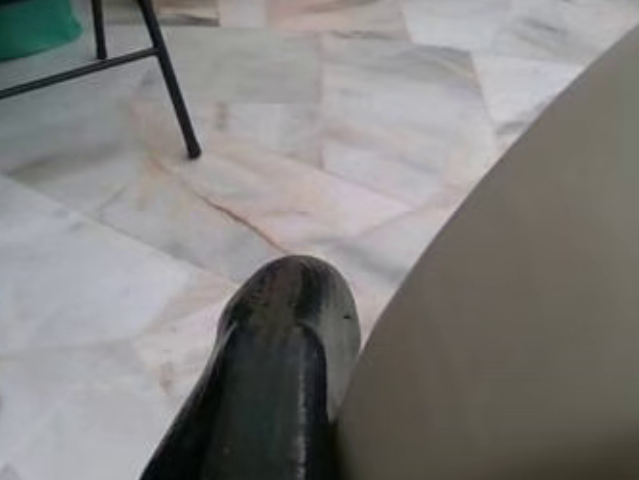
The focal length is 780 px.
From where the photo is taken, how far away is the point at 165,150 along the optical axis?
130.4 cm

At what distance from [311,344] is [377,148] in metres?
1.277

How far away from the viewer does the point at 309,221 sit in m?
1.183

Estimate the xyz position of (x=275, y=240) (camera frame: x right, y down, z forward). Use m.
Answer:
(-0.066, 0.003, 1.147)

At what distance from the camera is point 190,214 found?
1186 mm

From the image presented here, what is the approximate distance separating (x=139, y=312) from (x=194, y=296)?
0.079 metres

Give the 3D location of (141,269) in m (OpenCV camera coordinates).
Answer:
(-0.256, 0.044, 1.091)

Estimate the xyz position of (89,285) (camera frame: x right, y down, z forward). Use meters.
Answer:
(-0.323, 0.064, 1.065)

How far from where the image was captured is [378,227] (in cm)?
118.4

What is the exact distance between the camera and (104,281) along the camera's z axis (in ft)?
3.517

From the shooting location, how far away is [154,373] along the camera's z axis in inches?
37.58

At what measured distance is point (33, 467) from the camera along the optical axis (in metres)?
0.851

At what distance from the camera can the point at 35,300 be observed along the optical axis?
1.040 meters

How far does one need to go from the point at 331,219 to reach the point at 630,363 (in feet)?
3.726

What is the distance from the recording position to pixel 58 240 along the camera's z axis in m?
1.129
